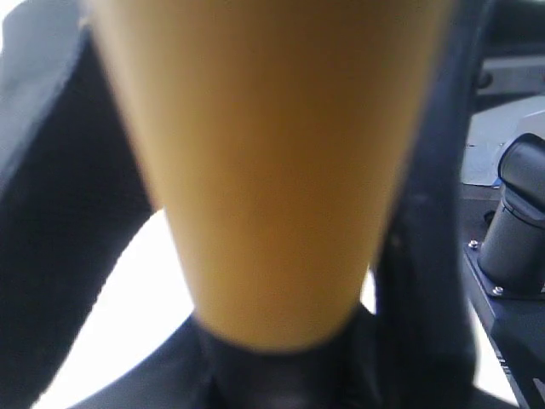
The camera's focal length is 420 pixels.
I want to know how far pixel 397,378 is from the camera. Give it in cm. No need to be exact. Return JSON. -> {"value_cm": 6}
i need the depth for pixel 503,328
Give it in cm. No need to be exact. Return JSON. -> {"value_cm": 41}
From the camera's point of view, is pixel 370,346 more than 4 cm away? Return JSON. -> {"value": true}
